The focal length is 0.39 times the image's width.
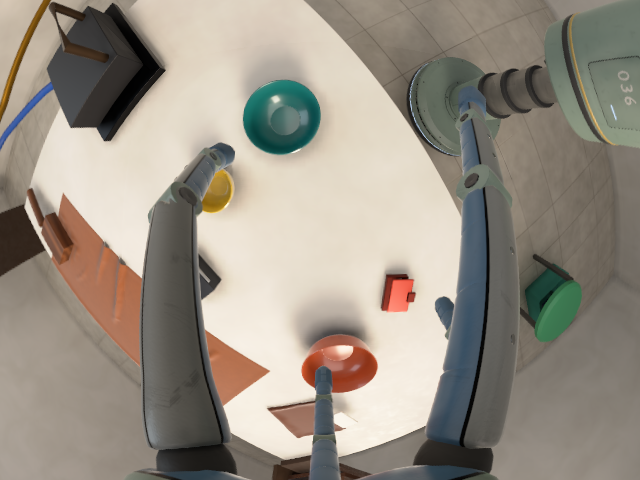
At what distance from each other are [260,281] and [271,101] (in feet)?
1.219

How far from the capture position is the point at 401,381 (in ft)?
2.173

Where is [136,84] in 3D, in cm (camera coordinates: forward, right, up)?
(36.4, -39.2, 33.3)

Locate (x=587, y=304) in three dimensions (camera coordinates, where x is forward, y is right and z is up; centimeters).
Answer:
(153.4, 287.5, -69.3)

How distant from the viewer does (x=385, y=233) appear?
0.503 meters

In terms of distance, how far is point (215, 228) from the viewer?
0.500 meters

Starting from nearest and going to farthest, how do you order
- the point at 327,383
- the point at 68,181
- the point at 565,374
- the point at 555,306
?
the point at 327,383
the point at 68,181
the point at 555,306
the point at 565,374

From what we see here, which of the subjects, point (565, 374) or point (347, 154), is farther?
point (565, 374)

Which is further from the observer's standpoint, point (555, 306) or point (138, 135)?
point (555, 306)

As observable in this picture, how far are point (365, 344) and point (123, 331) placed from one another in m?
0.761

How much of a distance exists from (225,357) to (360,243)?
0.492 metres

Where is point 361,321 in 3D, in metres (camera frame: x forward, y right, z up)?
(0.578, 0.100, -0.196)

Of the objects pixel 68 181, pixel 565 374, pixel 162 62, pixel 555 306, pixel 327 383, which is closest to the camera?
pixel 327 383

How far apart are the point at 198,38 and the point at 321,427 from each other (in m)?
0.636

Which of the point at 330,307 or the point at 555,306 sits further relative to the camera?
the point at 555,306

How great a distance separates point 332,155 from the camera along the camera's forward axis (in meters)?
0.452

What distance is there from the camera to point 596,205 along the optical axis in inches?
46.63

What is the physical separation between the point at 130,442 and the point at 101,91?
2.724 metres

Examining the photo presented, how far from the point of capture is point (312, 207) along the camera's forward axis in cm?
48.6

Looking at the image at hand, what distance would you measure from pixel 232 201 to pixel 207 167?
1.342 feet

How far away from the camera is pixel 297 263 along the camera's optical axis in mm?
526

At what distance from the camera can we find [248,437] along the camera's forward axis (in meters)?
0.806

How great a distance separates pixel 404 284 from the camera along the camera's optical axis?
0.515 metres
